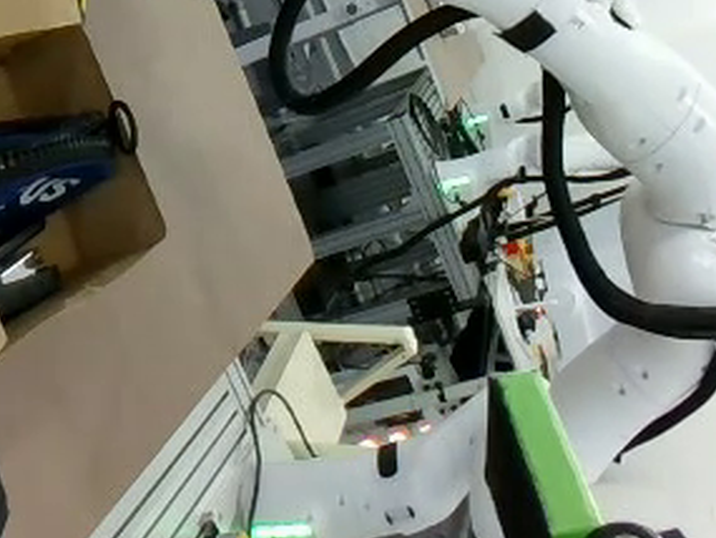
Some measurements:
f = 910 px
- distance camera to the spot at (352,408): 2.85 meters
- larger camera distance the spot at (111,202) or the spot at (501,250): the spot at (501,250)
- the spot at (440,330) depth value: 3.11 meters
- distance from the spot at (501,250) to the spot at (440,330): 0.35 meters
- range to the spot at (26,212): 0.58 meters
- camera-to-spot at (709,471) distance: 3.88 meters
